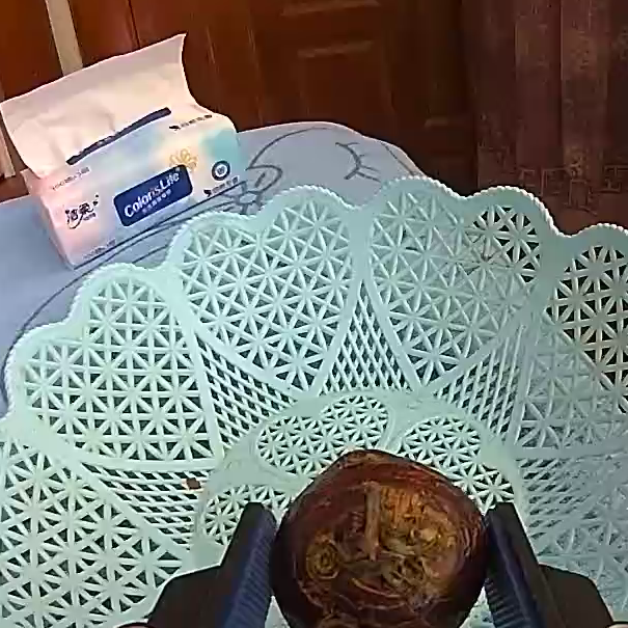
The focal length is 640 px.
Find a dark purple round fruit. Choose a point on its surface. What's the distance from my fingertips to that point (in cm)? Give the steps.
Where the fingertips would meet: at (379, 537), depth ≈ 12.9 cm
Dark purple round fruit: at (378, 573), depth ≈ 10.3 cm
Forward = object depth - fingertip depth = 10.3 - 12.9 = -2.6 cm
Right of the fingertips ≈ 0.0 cm
Down from the fingertips ≈ -0.1 cm
Distance = √(forward² + right² + down²) = √((-2.6)² + 0.0² + (-0.1)²) = 2.6 cm
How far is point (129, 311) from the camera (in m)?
0.214
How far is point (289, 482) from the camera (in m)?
0.201
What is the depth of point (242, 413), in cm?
22.5
